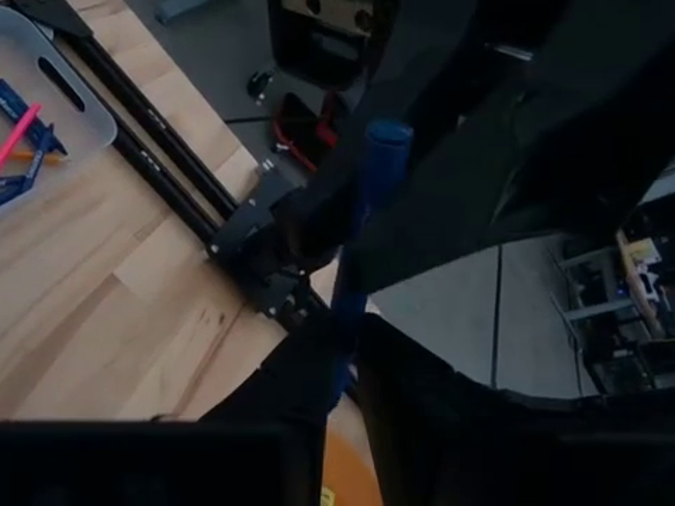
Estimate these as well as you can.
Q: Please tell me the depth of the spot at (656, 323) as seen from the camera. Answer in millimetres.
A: 4984mm
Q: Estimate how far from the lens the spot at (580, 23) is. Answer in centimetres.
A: 9.6cm
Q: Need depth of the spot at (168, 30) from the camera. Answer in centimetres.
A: 204.7cm
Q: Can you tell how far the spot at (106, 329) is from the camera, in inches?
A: 16.5in
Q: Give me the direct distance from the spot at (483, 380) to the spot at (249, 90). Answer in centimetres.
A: 240.3cm
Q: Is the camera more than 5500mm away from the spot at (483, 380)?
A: no
